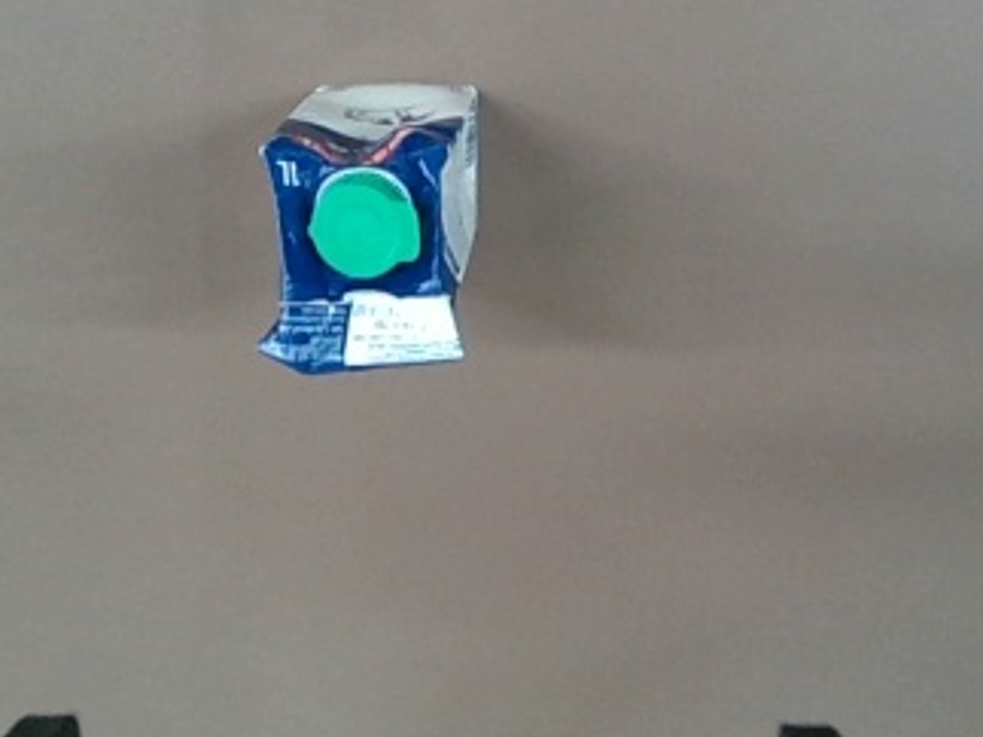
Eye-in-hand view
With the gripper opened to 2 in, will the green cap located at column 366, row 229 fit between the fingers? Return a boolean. true
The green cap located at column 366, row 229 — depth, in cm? approximately 36.7 cm
